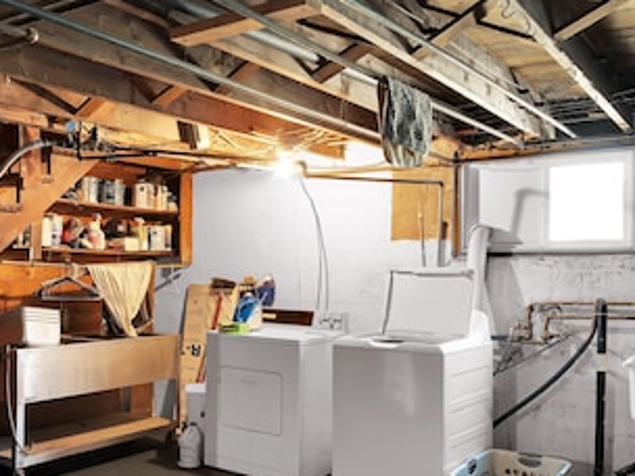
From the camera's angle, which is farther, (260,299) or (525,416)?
(260,299)

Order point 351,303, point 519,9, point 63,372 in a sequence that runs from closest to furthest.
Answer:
point 519,9, point 63,372, point 351,303

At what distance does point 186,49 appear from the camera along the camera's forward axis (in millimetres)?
2878

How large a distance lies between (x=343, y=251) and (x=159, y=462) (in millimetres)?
1928

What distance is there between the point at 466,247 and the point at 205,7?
2.89 m

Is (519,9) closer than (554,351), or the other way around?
(519,9)

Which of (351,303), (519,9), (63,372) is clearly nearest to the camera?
(519,9)

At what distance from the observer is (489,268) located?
485cm

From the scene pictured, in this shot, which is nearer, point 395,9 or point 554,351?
point 395,9

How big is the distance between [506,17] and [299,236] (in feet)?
9.22

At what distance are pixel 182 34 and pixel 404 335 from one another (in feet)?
8.05

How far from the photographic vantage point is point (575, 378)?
4581 millimetres

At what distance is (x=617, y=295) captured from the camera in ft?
14.9

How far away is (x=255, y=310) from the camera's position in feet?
16.6

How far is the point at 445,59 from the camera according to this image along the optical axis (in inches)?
120

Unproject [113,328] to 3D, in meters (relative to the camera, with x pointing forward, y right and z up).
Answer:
(5.22, -1.47, -0.66)

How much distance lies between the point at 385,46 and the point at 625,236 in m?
2.59

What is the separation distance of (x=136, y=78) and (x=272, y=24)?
1565 millimetres

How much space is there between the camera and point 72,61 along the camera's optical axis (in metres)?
3.23

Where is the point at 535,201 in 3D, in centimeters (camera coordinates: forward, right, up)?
(480, 130, 22)

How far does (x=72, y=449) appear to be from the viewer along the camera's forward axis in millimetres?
4455

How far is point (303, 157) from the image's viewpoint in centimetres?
524

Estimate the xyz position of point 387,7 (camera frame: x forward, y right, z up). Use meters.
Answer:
(2.51, 0.22, 0.75)
